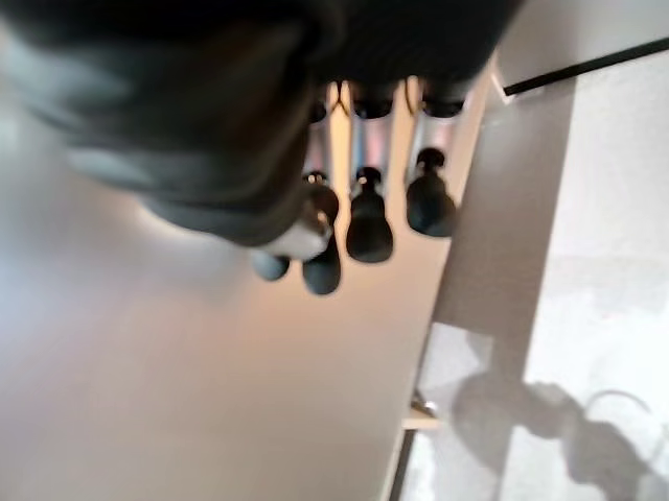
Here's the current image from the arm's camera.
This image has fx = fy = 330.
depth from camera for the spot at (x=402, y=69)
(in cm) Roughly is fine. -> Approx. 9 centimeters
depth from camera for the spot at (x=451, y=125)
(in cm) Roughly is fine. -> Approx. 13 centimeters
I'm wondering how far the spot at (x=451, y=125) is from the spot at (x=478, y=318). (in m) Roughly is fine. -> Approx. 0.69 meters
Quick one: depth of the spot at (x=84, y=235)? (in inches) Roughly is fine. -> Approx. 5 inches
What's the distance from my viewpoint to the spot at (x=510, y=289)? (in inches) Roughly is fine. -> Approx. 28 inches
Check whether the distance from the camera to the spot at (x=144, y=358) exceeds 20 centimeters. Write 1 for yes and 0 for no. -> 0
